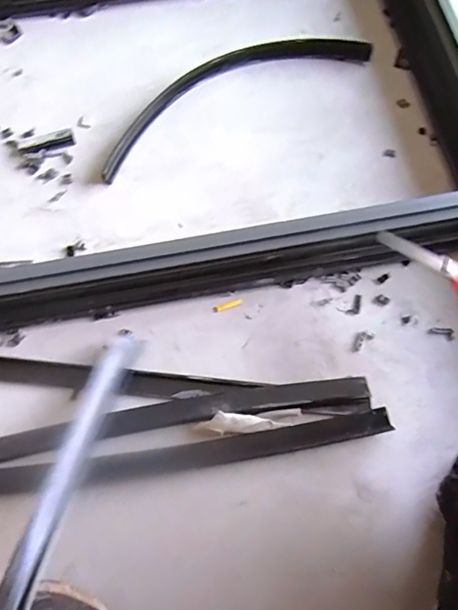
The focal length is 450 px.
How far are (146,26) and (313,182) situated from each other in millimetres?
427

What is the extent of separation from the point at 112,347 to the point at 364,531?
15.15 inches

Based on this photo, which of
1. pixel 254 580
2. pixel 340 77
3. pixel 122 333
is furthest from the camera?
pixel 340 77

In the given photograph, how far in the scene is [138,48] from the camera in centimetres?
79.2

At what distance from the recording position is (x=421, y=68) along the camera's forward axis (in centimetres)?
73.8

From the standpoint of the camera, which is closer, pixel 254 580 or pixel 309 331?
pixel 254 580

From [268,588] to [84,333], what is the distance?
0.391 metres

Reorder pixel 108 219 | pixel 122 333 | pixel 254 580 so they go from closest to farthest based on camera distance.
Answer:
pixel 254 580 → pixel 122 333 → pixel 108 219

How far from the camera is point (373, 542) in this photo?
53.6cm

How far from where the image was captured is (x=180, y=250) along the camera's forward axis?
0.608m

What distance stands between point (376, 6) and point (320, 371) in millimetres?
678

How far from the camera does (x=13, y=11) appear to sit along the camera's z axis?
0.824 m

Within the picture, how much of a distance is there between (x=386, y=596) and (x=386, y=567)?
0.099 ft

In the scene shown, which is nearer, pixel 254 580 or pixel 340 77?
pixel 254 580

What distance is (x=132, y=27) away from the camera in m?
0.805

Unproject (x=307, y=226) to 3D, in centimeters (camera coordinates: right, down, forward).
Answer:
(10.2, -10.2, 58.7)

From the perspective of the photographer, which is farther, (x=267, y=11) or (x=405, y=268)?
(x=267, y=11)

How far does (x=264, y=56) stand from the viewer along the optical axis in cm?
77.4

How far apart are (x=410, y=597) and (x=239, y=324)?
0.379 m

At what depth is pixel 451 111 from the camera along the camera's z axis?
2.244ft

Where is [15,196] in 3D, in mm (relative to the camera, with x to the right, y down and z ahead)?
(-329, -168, 698)

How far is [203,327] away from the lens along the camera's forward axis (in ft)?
2.048

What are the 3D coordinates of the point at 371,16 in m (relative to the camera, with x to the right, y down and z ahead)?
(0.254, -0.515, 0.809)
